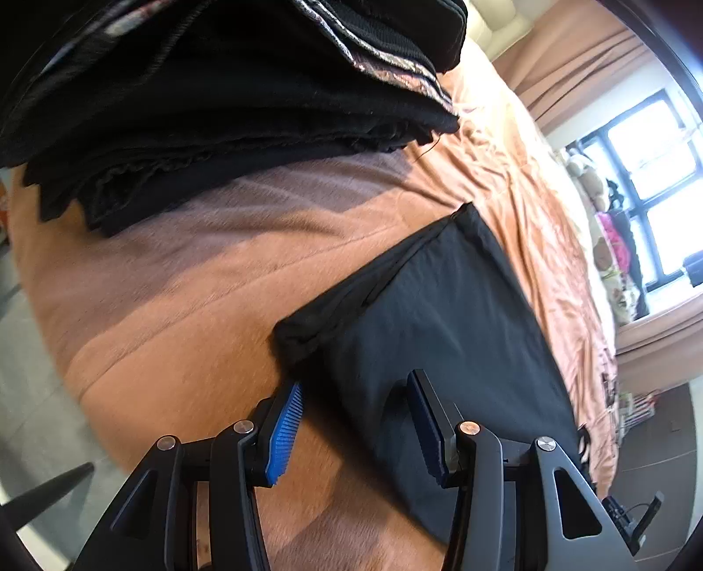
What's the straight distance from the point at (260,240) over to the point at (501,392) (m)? 0.193 m
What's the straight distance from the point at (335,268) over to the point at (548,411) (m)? 0.239 m
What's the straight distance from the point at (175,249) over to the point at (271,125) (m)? 0.064 m
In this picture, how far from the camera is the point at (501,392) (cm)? 17.6 cm
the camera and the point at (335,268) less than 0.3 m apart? Yes
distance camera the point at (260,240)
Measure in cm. 12.4 cm
